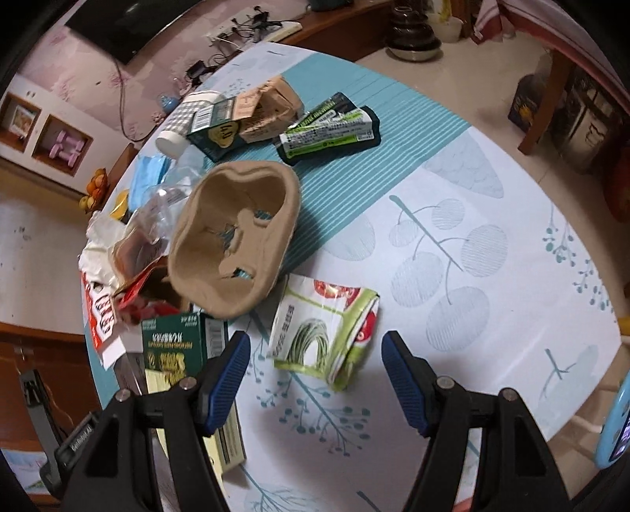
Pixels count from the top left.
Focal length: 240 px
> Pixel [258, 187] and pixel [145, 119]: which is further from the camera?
pixel [145, 119]
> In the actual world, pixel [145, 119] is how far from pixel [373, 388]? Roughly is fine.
approx. 66 inches
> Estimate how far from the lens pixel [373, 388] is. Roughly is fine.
approx. 5 inches
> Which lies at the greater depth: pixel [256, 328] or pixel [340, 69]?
pixel [340, 69]
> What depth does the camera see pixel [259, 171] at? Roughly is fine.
approx. 5 inches
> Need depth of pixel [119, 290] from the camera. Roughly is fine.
approx. 7 inches
